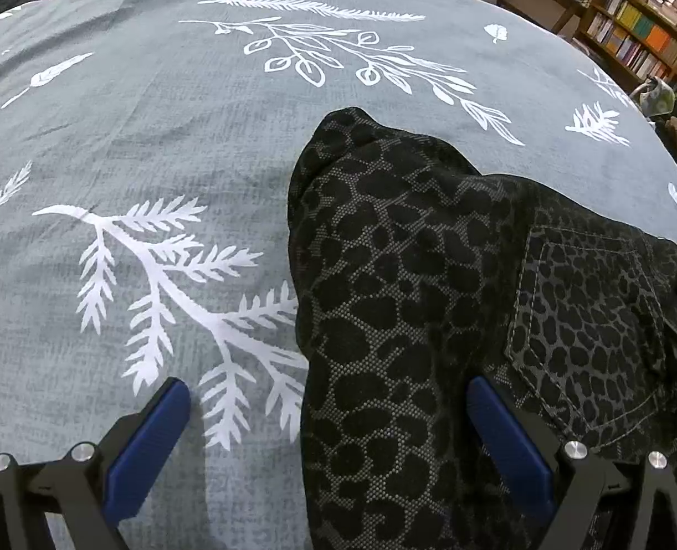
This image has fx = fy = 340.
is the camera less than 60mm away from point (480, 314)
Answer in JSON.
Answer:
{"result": false}
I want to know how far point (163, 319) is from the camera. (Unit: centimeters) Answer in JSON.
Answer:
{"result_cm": 12.6}
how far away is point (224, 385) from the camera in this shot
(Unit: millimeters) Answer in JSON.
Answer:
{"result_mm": 118}
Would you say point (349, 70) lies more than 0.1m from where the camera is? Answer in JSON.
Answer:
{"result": true}
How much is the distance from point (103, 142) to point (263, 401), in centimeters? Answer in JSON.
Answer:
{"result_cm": 18.5}
